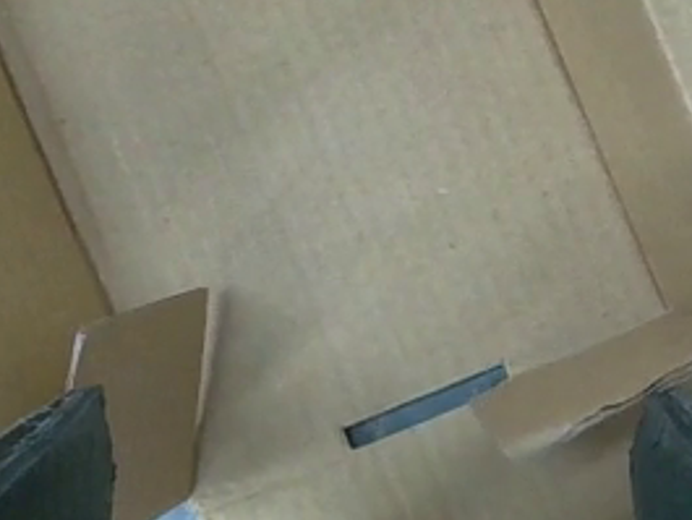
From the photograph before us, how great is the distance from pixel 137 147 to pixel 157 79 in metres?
0.01

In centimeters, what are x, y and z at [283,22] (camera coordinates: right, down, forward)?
(-1.1, -4.0, 19.4)

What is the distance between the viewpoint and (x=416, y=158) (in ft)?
0.63

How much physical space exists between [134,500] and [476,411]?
0.190 feet

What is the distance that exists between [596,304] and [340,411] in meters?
0.05

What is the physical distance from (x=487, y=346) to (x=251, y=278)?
0.138ft

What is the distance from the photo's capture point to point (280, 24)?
19.4 centimetres

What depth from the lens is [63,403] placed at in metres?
0.14

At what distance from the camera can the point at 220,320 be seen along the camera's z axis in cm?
19.7

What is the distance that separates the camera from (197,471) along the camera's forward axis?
0.20 m

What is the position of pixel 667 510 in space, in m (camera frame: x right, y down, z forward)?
(0.038, 0.029, 0.131)

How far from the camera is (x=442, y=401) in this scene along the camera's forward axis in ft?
0.64

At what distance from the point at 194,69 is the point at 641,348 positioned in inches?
3.49

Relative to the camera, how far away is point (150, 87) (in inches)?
7.75

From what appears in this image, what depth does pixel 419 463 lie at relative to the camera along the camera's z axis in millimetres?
195

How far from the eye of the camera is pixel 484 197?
0.19m

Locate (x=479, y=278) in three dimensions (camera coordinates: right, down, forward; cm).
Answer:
(2.3, 0.3, 19.2)
